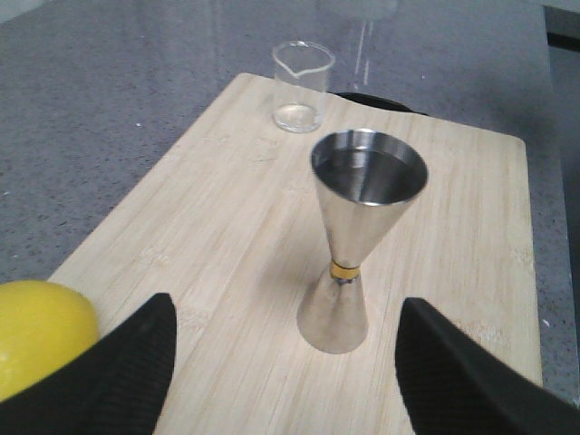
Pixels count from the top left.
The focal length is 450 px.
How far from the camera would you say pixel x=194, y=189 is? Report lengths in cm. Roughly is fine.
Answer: 33cm
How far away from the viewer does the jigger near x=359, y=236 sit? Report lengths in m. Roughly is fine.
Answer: 0.18m
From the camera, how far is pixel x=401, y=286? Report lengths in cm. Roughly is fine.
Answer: 28cm
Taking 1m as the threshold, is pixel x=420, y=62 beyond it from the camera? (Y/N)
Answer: N
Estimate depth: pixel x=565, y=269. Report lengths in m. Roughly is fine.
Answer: 0.32m
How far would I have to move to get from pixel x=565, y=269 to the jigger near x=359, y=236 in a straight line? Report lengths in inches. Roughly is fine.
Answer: 9in
